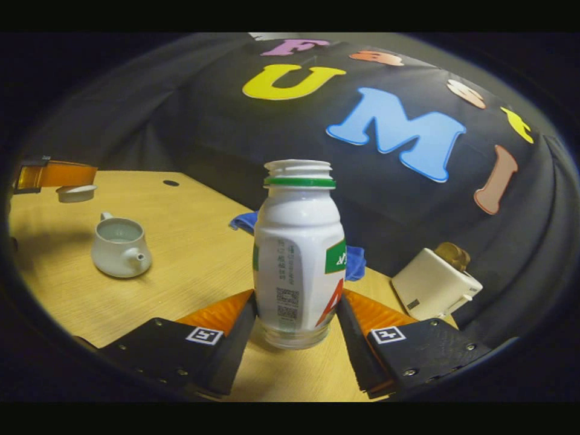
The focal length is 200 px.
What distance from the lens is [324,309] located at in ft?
0.36

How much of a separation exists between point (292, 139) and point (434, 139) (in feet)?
1.32

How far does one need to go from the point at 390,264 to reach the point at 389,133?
40.8cm

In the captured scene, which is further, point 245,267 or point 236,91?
point 236,91

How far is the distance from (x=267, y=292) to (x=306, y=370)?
0.12 metres

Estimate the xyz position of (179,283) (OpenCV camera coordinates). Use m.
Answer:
(-0.125, 0.081, 0.186)

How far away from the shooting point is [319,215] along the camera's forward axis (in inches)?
3.89

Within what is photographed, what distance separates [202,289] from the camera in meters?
0.20

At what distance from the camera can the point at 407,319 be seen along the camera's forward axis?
8.2cm

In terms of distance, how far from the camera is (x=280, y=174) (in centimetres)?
10.2

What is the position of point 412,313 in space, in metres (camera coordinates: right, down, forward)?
(0.260, 0.220, 0.310)

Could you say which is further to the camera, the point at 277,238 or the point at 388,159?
the point at 388,159

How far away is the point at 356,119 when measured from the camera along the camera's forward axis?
0.46 m

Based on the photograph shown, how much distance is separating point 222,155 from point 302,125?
0.29 meters

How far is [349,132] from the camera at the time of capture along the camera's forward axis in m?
0.47

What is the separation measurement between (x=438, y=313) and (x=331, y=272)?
325 mm

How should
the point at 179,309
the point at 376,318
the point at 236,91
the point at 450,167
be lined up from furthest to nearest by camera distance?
the point at 236,91 > the point at 450,167 > the point at 179,309 > the point at 376,318

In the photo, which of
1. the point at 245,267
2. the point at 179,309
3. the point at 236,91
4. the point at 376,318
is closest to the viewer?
the point at 376,318

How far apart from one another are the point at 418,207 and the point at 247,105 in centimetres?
62.6

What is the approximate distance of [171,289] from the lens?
0.17 m

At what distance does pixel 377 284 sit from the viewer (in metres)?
0.42

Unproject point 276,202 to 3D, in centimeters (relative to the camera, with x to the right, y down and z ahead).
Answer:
(-0.7, -0.9, 10.2)

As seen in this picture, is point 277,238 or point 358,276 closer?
point 277,238
